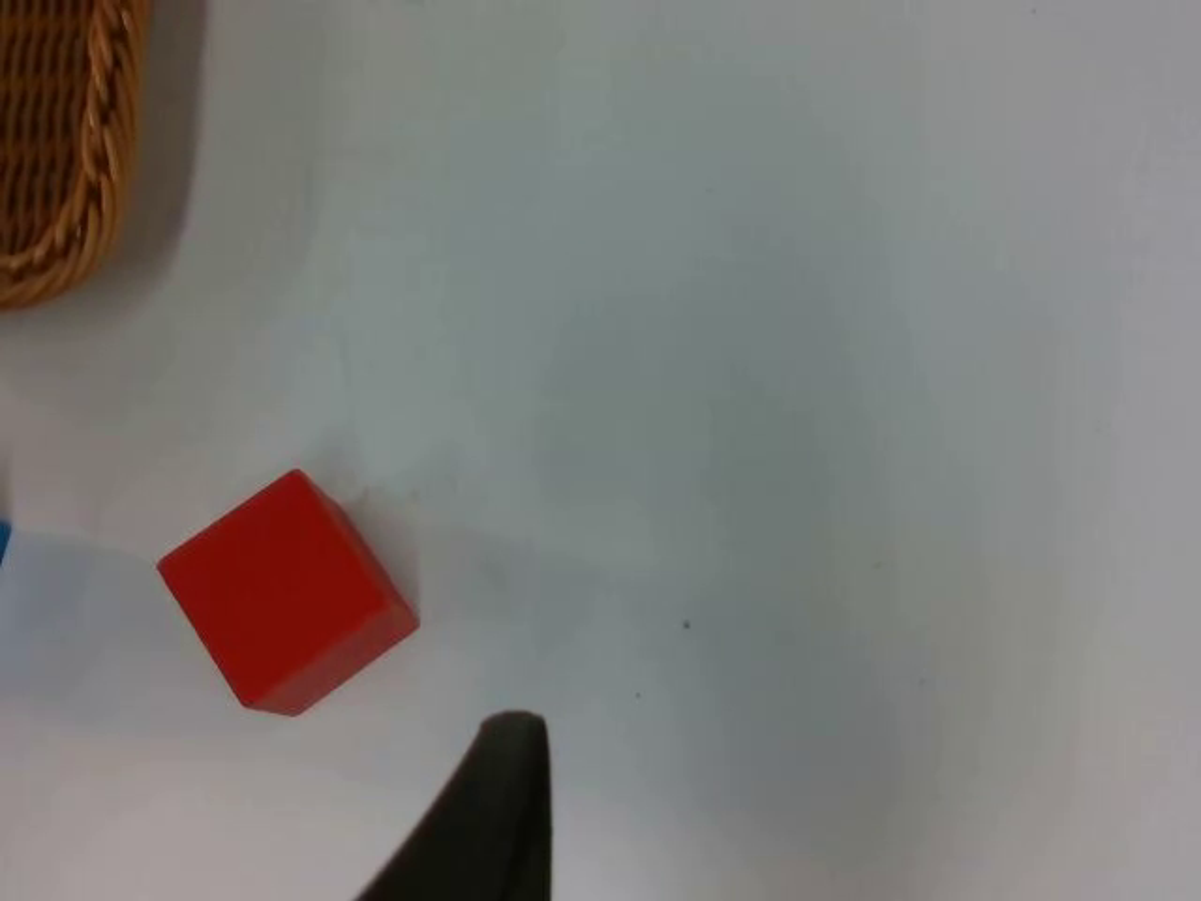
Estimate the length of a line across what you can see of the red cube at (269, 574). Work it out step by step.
Physical size ~ 6.1 cm
Edges: (227, 515), (344, 680)
Size in pixels = sqrt((344 - 227)**2 + (680 - 515)**2) = 202 px
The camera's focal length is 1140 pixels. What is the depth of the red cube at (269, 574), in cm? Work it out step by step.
Distance from the camera = focal length * physical size / size in pixels = 1140 * 6.1 / 202 = 34.4 cm
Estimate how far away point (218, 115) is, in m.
0.420
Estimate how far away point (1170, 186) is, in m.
0.401
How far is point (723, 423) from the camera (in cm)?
38.2
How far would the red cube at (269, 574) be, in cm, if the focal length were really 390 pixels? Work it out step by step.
Distance from the camera = focal length * physical size / size in pixels = 390 * 6.1 / 202 = 11.8 cm
